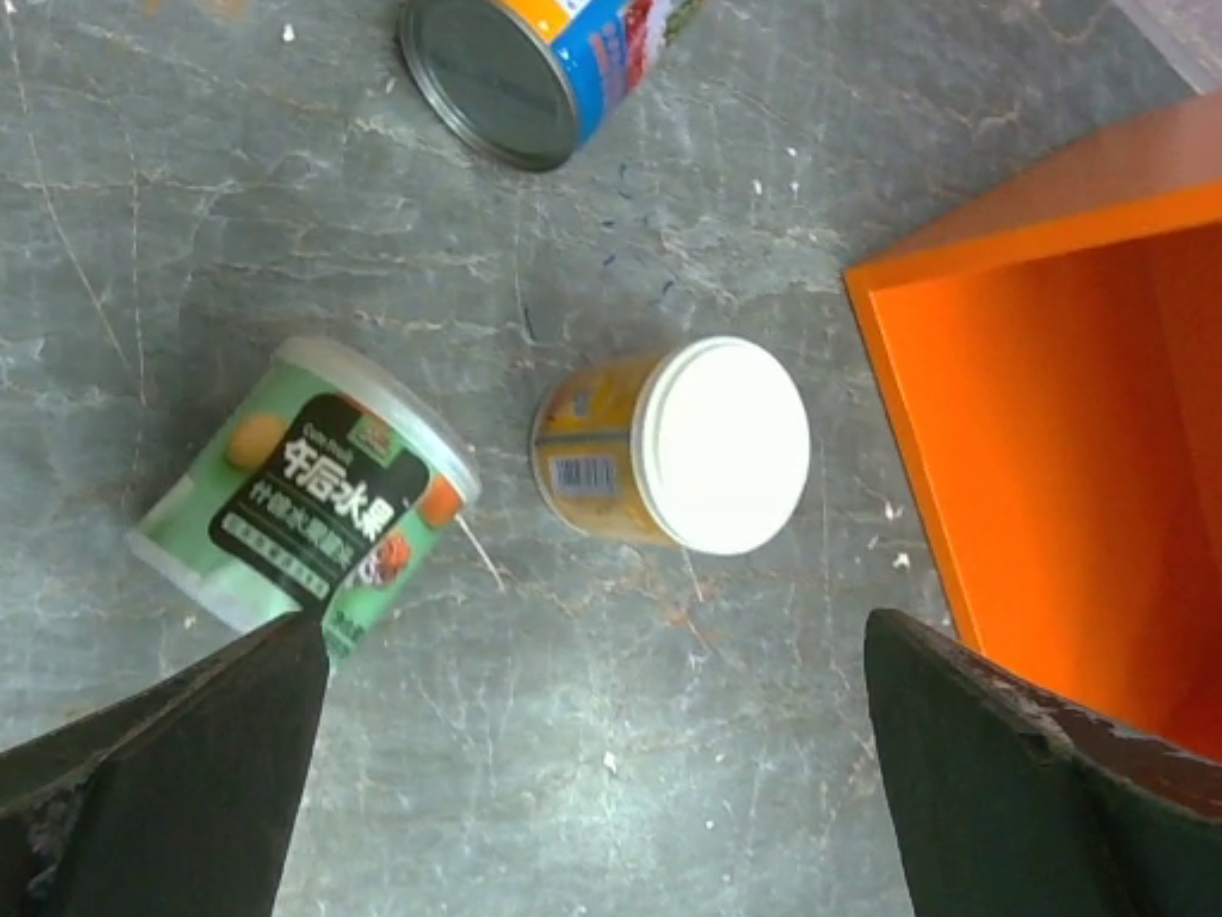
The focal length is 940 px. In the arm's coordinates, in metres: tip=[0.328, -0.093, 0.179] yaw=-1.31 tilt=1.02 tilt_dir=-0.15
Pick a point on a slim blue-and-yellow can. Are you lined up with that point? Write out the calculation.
Slim blue-and-yellow can: pixel (528, 29)
Spot straight below the gripper: (365, 586)
Gap right in the image ≈ 0.041 m
Gap up in the image ≈ 0.150 m
Image right, in the arm's axes = (cos(yaw), sin(yaw)) = (cos(-1.31), sin(-1.31)) = (0.258, -0.966)
Image up, in the arm's axes = (-sin(yaw), cos(yaw)) = (0.966, 0.258)
Move = gap right * image right + gap up * image up = 0.041 * (0.258, -0.966) + 0.150 * (0.966, 0.258) = (0.155, -0.001) m
Goal = tip + move = (0.328, -0.093) + (0.155, -0.001) = (0.483, -0.094) m
Length of the move = sqrt(0.155^2 + (-0.001)^2) = 0.155 m
Lined up (within 0.02 m)? 0.155 >= 0.02, so no
